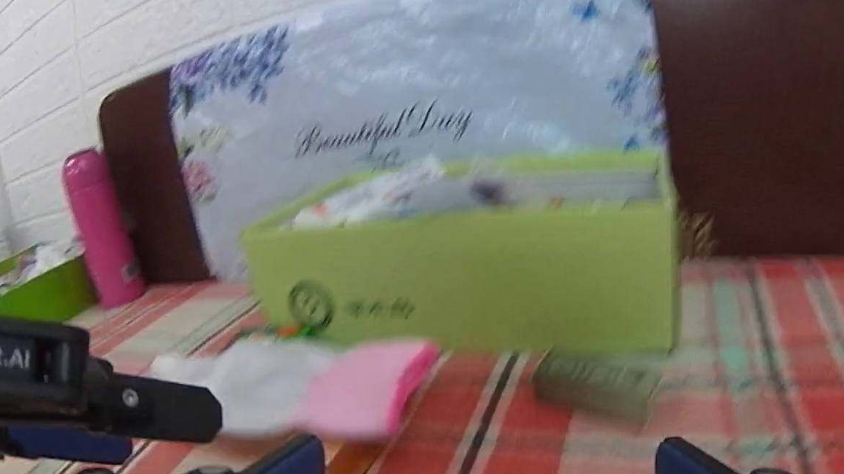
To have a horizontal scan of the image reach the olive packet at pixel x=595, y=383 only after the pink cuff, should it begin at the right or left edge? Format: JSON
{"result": "left"}

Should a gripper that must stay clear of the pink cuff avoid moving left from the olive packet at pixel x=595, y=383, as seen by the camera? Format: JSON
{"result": "yes"}

